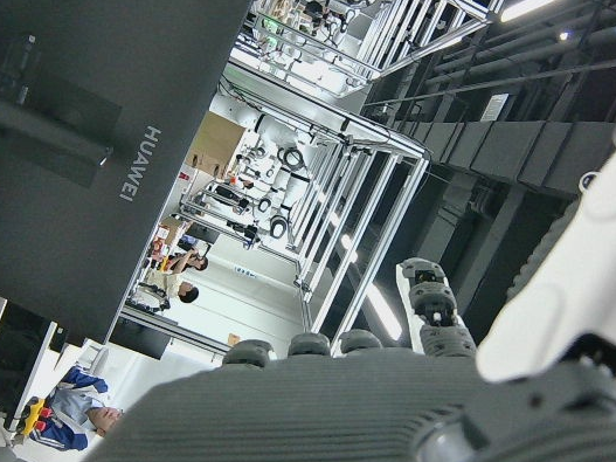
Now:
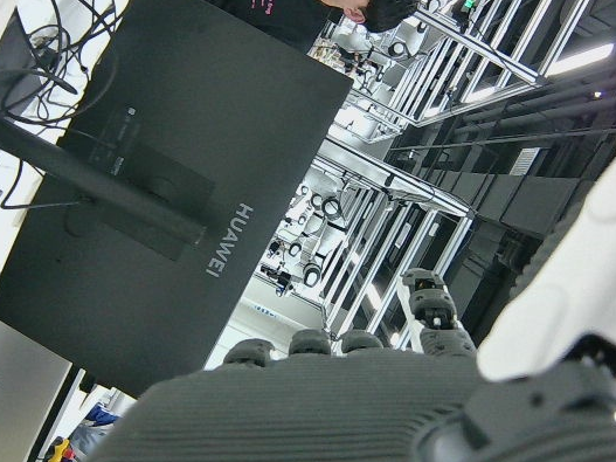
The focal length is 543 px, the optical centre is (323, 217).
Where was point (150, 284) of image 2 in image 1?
[66, 213]
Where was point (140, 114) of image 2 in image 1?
[41, 41]
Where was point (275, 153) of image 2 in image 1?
[179, 74]
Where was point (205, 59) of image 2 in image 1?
out of view
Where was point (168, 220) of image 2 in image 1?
[71, 142]
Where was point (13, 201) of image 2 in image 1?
out of view
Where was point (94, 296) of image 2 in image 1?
[12, 228]
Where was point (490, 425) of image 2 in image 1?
on the gripper
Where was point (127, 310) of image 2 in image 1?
[47, 240]
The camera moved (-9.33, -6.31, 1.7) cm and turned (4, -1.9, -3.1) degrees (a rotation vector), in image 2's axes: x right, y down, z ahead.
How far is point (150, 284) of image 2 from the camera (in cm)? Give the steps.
Match in image 1: (66, 213)
Lens distortion: small
Corrected for the turn = (66, 213) rotated by (-4, 1.9, 3.1) degrees = (87, 237)
Parallax in x = 87 − 150 = -63 px
Pixels from centre = 87 − 323 = -236 px
Depth = (focal length × move right − pixels from centre × move ahead) ÷ parallax = (543 × (-9.33) − (-236) × 1.7) ÷ (-63) = (-5066.19 − (-401.2)) ÷ (-63) = -4664.99 ÷ (-63) = 74.0 cm
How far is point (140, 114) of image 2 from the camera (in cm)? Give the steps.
Match in image 1: (41, 41)
Lens distortion: small
Corrected for the turn = (41, 41) rotated by (-4, 1.9, 3.1) degrees = (77, 71)
Parallax in x = 77 − 140 = -63 px
Pixels from centre = 77 − 323 = -246 px
Depth = (focal length × move right − pixels from centre × move ahead) ÷ parallax = (543 × (-9.33) − (-246) × 1.7) ÷ (-63) = (-5066.19 − (-418.2)) ÷ (-63) = -4647.99 ÷ (-63) = 73.8 cm
